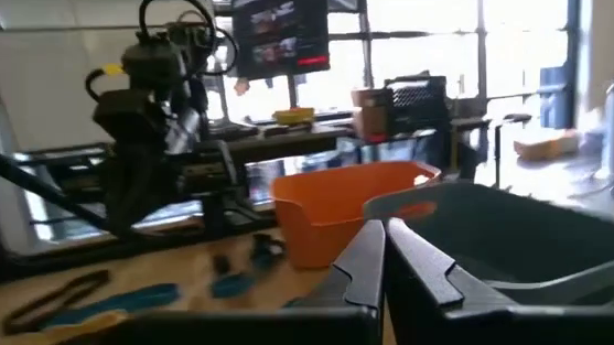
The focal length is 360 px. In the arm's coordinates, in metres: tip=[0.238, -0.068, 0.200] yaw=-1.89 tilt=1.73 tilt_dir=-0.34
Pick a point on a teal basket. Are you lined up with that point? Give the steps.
Teal basket: at (489, 236)
Spot straight below the gripper: below the image
Offset right in the image ≈ 0.167 m
Offset up in the image ≈ 0.363 m
Image right, in the arm's axes = (cos(yaw), sin(yaw)) = (cos(-1.89), sin(-1.89)) = (-0.314, -0.949)
Image up, in the arm's axes = (-sin(yaw), cos(yaw)) = (0.949, -0.314)
Move = offset right × image right + offset up × image up = 0.167 × (-0.314, -0.949) + 0.363 × (0.949, -0.314) = (0.292, -0.272) m
Target = tip + move = (0.238, -0.068) + (0.292, -0.272) = (0.530, -0.340) m
Length of the move = √(0.292² + (-0.272)²) = 0.399 m
Lined up (within 0.02 m)? 0.399 ≥ 0.02, so no
